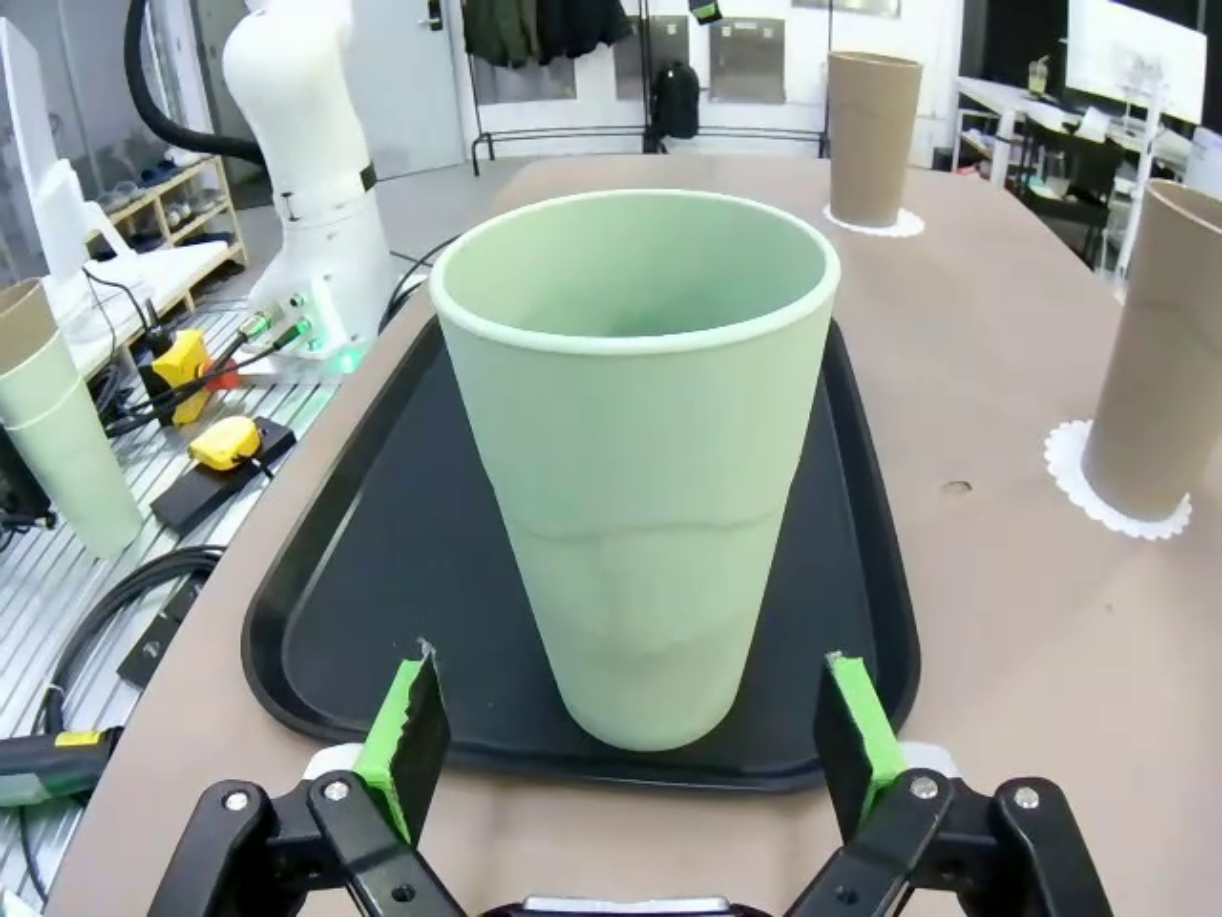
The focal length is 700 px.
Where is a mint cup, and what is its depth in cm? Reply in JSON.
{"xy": [652, 363], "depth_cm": 11.2}
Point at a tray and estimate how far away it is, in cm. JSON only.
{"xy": [396, 558], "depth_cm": 30.0}
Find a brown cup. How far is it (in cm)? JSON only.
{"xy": [871, 86], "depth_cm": 48.5}
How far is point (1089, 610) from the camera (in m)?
0.250
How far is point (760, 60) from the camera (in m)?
3.399
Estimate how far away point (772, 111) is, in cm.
357.8
